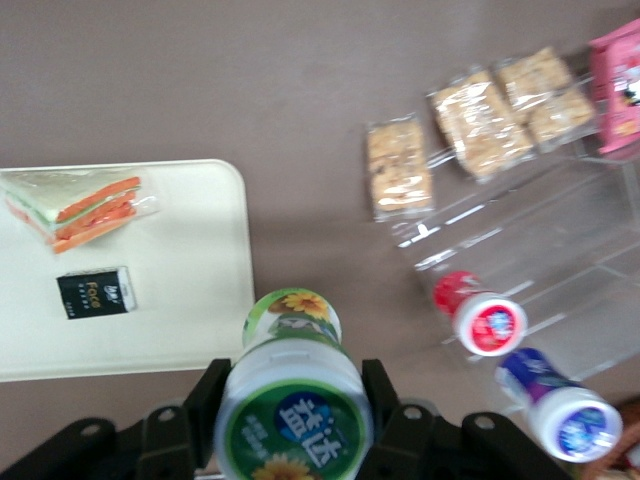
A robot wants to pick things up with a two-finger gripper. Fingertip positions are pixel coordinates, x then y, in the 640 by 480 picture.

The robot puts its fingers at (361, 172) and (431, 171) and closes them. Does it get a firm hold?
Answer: Yes

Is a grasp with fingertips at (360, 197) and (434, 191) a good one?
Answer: Yes

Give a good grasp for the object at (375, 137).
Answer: [[360, 170], [432, 167]]

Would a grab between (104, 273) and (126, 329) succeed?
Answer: No

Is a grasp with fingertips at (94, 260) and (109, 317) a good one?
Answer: Yes

